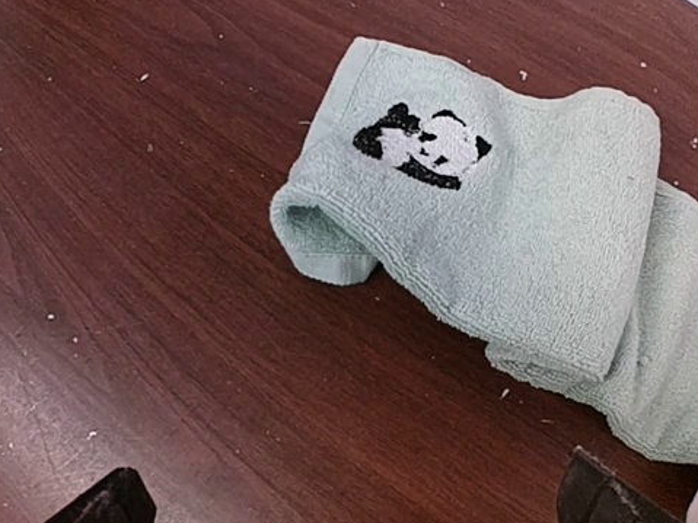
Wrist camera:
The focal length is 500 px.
Q1. What's the z-distance of the surface at (69,484) from the camera? Answer in millimeters.
A1. 203

Q2. From where this photo was taken, how far away is the surface at (238,140)? Answer in millimeters.
A2. 251

Q3. What is the distance between the camera and the surface at (213,297)? Answer in millimeters.
A3. 227

Q4. How far is the surface at (238,140) located from the surface at (69,484)? Answer in millimeters.
A4. 200

Q5. Depth estimate for the surface at (397,405), please. Answer in millimeters.
A5. 208

Q6. What's the range from the camera to the surface at (445,105)? Answer in millimeters.
A6. 233

Q7. How far away from the viewer does the surface at (140,318) sit? Answer in millimeters.
A7. 226

Q8. How far back from the lens is the surface at (467,367)? Answer in millimeters.
A8. 211

